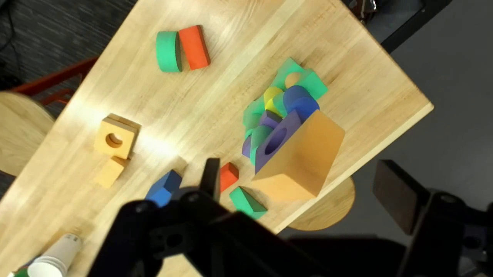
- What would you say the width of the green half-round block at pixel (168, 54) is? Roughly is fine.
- 44 millimeters
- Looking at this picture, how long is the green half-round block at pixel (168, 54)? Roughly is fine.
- 75 millimeters
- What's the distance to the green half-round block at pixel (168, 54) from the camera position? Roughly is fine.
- 533 millimeters
